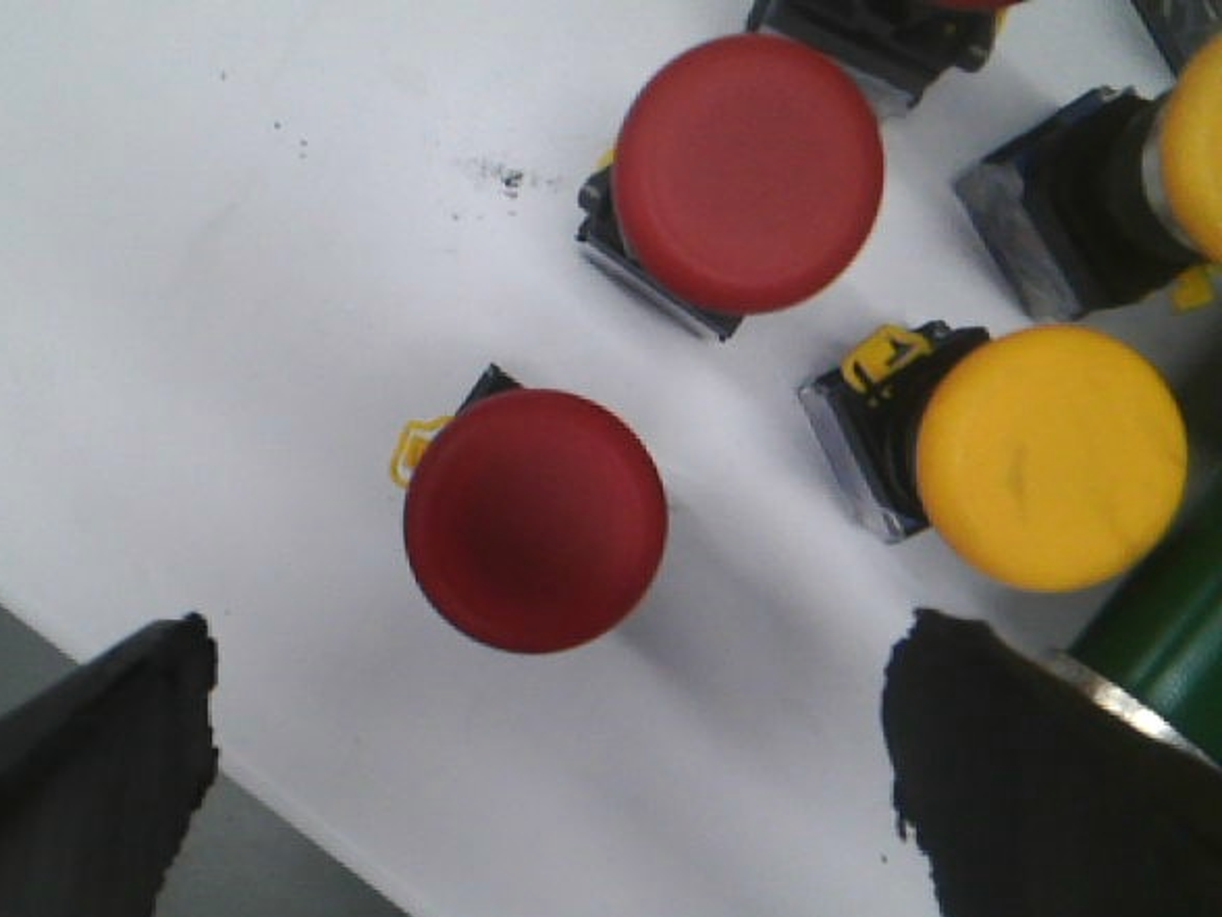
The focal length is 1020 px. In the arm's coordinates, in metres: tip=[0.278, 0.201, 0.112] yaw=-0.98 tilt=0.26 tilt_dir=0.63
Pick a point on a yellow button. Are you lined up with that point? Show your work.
Yellow button: pixel (1046, 454)
Where the gripper would land: (553, 662)
Gap right in the picture ≈ 0.069 m
Gap up in the picture ≈ 0.032 m
Picture right, in the arm's axes = (cos(yaw), sin(yaw)) = (cos(-0.98), sin(-0.98)) = (0.557, -0.830)
Picture up, in the arm's axes = (-sin(yaw), cos(yaw)) = (0.830, 0.557)
Move = gap right × picture right + gap up × picture up = 0.069 × (0.557, -0.830) + 0.032 × (0.830, 0.557) = (0.065, -0.039) m
Target = tip + move = (0.278, 0.201) + (0.065, -0.039) = (0.343, 0.162) m
Length of the move = √(0.065² + (-0.039)²) = 0.076 m
Lined up (within 0.02 m)? 0.076 ≥ 0.02, so no
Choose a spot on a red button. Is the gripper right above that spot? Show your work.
Red button: pixel (537, 520)
Where the gripper would land: (553, 662)
Gap right in the picture ≈ -0.003 m
Gap up in the picture ≈ 0.020 m
Picture right, in the arm's axes = (cos(yaw), sin(yaw)) = (cos(-0.98), sin(-0.98)) = (0.557, -0.830)
Picture up, in the arm's axes = (-sin(yaw), cos(yaw)) = (0.830, 0.557)
Move = gap right × picture right + gap up × picture up = -0.003 × (0.557, -0.830) + 0.020 × (0.830, 0.557) = (0.015, 0.014) m
Target = tip + move = (0.278, 0.201) + (0.015, 0.014) = (0.293, 0.215) m
Length of the move = √(0.015² + 0.014²) = 0.021 m
Lined up (within 0.02 m)? 0.021 ≥ 0.02, so no
